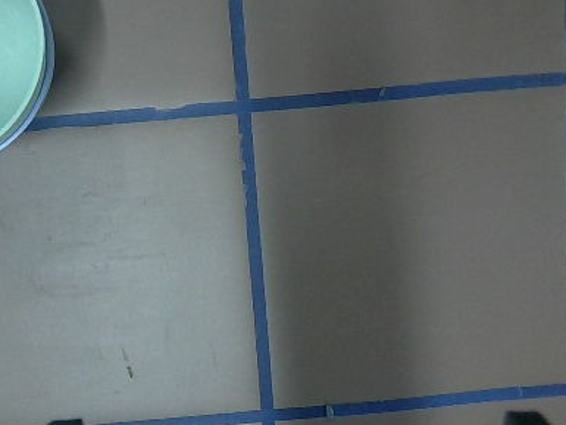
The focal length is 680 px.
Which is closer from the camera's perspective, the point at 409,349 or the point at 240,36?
the point at 240,36

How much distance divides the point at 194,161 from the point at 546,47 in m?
0.265

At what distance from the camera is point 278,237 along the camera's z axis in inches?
19.86

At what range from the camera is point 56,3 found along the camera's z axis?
464 millimetres

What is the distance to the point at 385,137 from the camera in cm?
49.7

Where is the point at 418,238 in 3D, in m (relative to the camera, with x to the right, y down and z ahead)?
(0.100, 0.019, 0.512)

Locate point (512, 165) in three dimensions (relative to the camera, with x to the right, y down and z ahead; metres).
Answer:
(0.167, -0.035, 0.507)

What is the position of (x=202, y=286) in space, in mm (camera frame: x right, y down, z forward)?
(-60, 55, 506)

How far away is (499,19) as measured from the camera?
48.9cm

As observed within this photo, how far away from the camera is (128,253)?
49.8cm

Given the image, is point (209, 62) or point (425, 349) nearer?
point (209, 62)

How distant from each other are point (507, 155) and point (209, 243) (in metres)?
0.227

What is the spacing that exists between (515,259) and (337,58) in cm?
20.0

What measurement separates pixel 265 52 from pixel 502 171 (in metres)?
0.193

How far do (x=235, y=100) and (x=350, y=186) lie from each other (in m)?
0.104

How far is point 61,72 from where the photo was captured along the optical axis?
472mm

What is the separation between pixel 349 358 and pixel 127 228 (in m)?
0.193

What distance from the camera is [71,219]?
0.490 m

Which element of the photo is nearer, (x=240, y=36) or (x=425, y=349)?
(x=240, y=36)

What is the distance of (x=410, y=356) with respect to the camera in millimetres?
528

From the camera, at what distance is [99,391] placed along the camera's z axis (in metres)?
0.514
